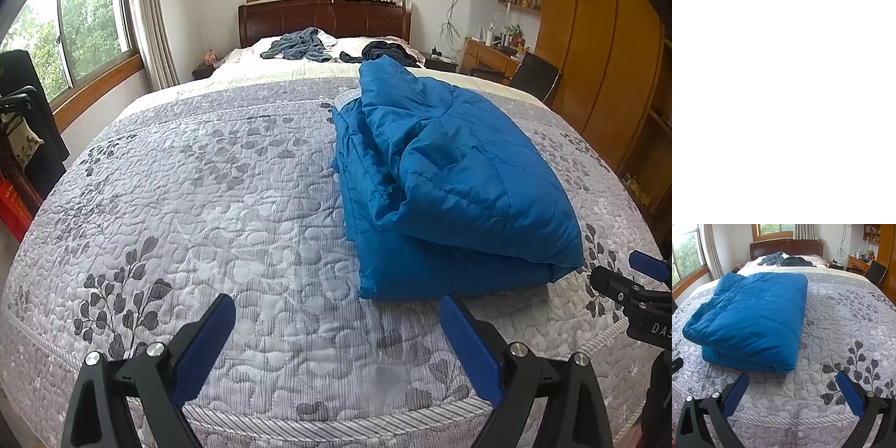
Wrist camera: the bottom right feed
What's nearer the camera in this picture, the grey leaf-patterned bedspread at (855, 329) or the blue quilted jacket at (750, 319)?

the blue quilted jacket

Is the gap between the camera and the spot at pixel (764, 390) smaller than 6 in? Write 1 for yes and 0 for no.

0

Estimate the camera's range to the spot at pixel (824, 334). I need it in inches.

10.2 in

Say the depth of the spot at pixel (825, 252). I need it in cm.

201.4 cm

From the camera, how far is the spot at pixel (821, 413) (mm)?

151 mm

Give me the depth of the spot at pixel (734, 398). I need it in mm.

75 mm

